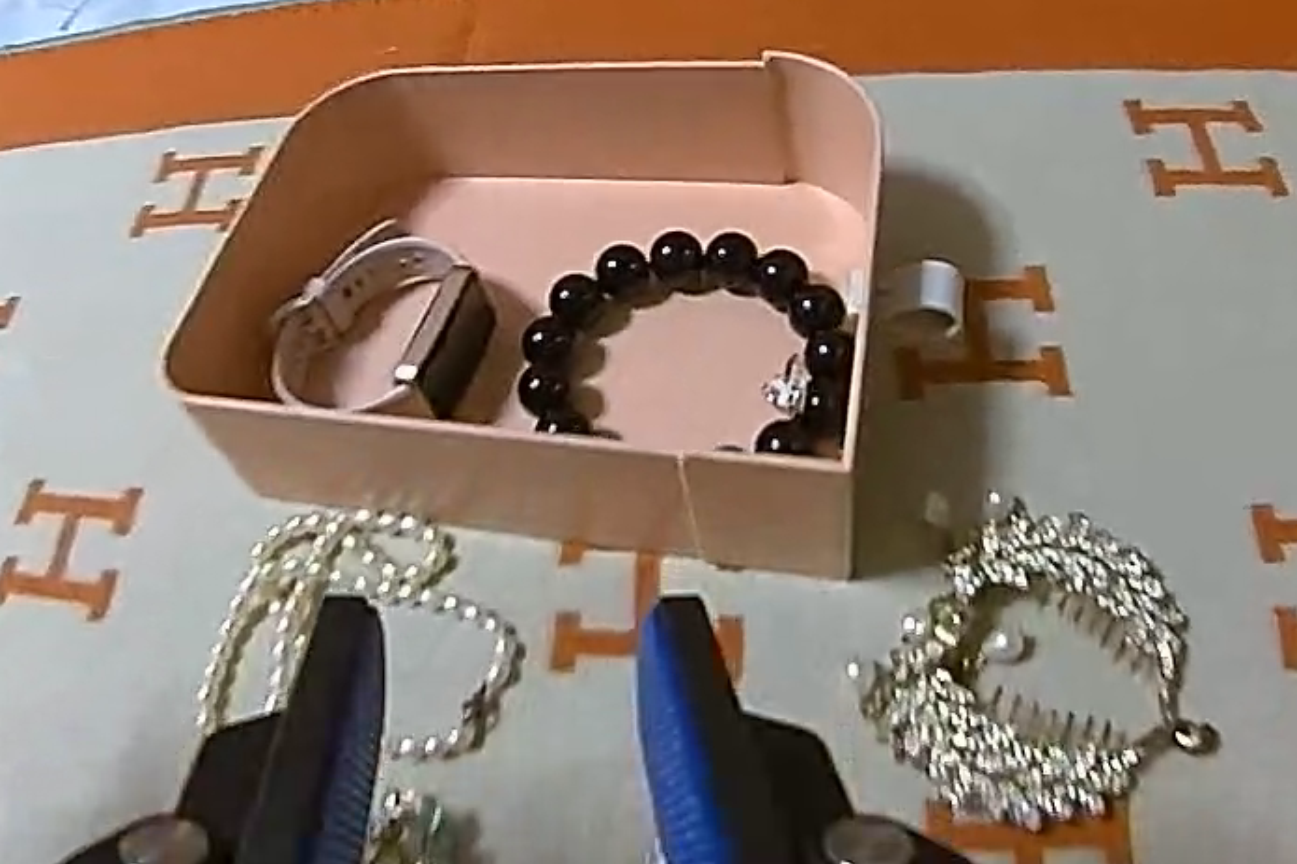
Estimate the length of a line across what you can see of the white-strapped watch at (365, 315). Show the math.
True span ≈ 6.2 cm
Edges: (280, 306), (491, 330)
Span in the image = √((491 - 280)² + (330 - 306)²) = 212 px
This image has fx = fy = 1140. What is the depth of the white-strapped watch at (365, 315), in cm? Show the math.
Distance = focal length · true span / span in the image = 1140 · 6.2 / 212 = 33.3 cm
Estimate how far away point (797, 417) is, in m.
0.275
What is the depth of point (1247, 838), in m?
0.186
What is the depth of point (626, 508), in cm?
25.7
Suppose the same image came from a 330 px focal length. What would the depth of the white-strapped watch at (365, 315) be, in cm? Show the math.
Distance = focal length · true span / span in the image = 330 · 6.2 / 212 = 9.7 cm
